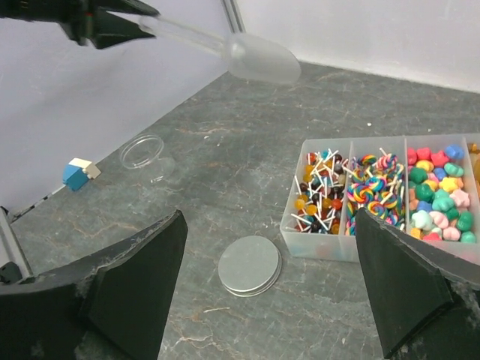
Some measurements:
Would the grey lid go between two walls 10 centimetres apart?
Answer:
Yep
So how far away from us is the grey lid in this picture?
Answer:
About 41.5 centimetres
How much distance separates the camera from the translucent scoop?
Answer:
About 42.6 centimetres
